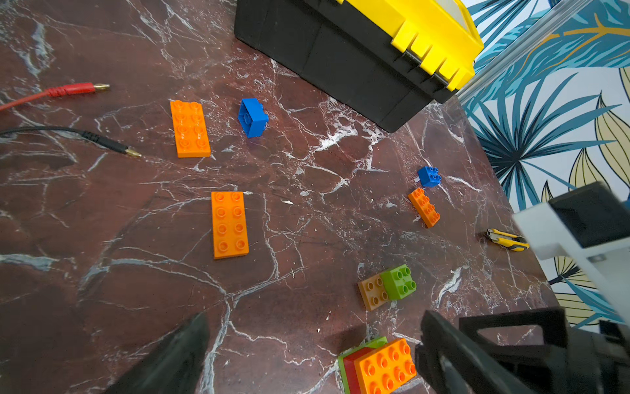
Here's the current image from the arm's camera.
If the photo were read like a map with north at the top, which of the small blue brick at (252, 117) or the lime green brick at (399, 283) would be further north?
The small blue brick

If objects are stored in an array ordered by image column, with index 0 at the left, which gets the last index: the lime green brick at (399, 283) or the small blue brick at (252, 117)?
The lime green brick

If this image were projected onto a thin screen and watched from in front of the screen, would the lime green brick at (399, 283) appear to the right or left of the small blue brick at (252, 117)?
Right

